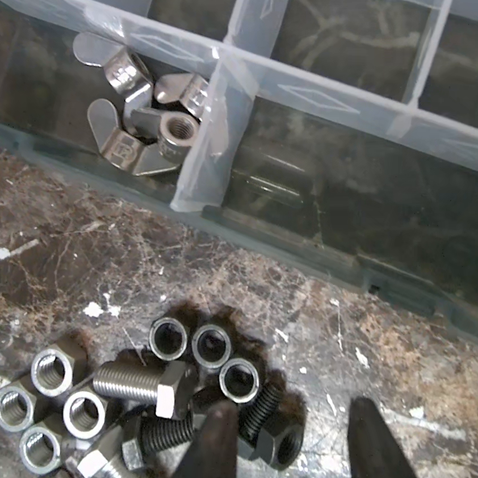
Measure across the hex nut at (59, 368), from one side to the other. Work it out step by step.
True size ≈ 2.4 cm
Opposite edges: (46, 348), (72, 387)
Apparent size = √((72 - 46)² + (387 - 348)²) = 47 px
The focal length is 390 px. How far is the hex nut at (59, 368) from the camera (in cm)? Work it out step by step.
Depth = focal length × true size / apparent size = 390 × 2.4 / 47 = 19.9 cm
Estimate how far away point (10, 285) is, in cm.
21.9
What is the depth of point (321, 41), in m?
0.200
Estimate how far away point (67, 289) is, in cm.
21.5
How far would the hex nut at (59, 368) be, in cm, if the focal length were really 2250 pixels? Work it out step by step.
Depth = focal length × true size / apparent size = 2250 × 2.4 / 47 = 114.9 cm
